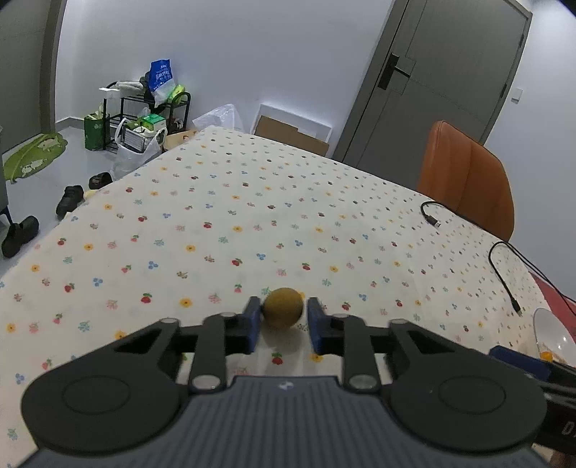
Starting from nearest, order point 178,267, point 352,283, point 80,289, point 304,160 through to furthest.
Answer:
point 80,289
point 178,267
point 352,283
point 304,160

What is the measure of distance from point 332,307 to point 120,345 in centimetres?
15.2

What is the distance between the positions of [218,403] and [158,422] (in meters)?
0.015

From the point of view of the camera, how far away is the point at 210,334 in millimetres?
85

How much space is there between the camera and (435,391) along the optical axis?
0.051 meters

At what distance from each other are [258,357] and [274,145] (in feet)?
1.129

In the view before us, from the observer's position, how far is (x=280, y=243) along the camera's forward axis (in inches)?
9.13

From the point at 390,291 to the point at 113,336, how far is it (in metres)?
0.220

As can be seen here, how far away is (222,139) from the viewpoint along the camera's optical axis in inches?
14.74

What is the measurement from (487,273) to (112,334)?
0.451 metres

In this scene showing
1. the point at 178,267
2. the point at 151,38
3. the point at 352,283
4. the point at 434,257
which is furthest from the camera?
the point at 151,38

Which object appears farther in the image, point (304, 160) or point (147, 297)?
point (304, 160)

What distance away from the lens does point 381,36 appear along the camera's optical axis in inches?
43.75

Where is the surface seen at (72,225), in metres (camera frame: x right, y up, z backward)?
(-0.174, 0.013, -0.168)

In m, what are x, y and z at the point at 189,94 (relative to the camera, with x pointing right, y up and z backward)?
(-0.618, 0.938, -1.457)

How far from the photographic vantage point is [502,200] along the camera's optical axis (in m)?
0.591

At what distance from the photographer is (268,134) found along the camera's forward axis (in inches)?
60.16

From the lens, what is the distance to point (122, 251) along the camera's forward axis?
17.0 centimetres

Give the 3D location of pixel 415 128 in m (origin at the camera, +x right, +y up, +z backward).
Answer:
(0.787, 0.683, -1.391)

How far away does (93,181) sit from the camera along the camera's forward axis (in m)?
1.247

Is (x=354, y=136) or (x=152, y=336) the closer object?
(x=152, y=336)

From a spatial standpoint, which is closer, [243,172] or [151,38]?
[243,172]

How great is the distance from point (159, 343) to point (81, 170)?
1.935 meters
